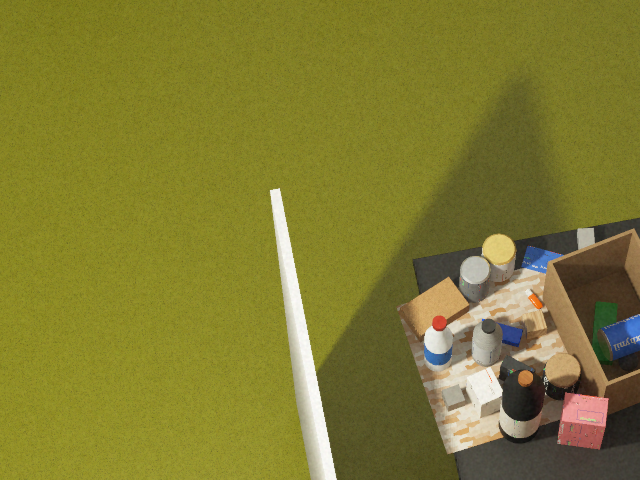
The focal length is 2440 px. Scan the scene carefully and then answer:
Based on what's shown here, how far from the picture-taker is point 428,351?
5220 mm

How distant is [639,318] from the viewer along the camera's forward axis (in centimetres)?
524.3

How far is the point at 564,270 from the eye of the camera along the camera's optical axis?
5236 millimetres

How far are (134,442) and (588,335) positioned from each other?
1395 millimetres

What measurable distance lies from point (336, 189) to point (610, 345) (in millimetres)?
1396

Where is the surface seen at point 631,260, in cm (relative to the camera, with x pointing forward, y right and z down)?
(528.5, 67.5, 4.4)

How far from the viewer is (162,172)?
6.47 metres

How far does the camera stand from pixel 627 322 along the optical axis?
17.192 ft

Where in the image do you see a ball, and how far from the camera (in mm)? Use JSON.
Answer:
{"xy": [628, 362], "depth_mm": 5262}

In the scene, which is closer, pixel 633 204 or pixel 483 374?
pixel 483 374

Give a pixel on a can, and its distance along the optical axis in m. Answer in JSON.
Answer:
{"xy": [474, 279], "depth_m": 5.261}

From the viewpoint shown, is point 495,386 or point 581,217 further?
point 581,217

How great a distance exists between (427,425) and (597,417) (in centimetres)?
113.5

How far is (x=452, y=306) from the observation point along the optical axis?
532.3 cm

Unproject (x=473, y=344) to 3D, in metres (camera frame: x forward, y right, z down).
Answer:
(5.244, 0.330, 0.225)

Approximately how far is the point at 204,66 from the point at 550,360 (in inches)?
68.73

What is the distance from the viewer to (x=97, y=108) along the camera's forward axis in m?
6.55

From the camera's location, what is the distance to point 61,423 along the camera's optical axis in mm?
6214
